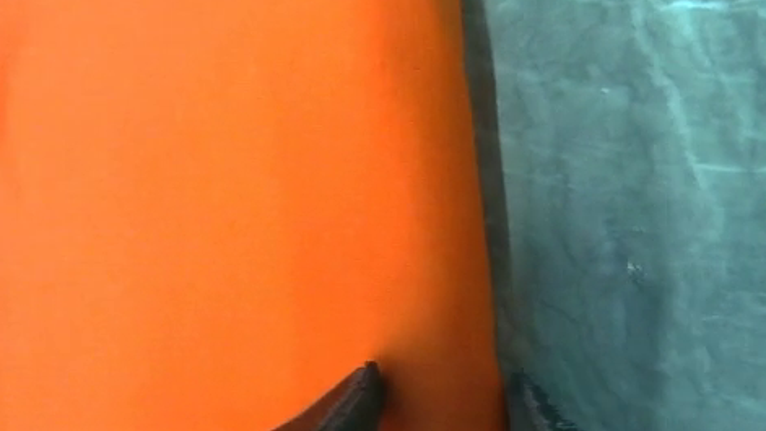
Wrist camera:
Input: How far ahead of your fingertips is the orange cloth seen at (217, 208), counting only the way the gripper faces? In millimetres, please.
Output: 47 mm forward.
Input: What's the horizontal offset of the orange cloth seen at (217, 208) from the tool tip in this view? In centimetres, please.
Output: Estimate: 6 cm to the left.
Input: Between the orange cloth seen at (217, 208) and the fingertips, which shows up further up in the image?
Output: In the image, the orange cloth seen at (217, 208) appears further up.
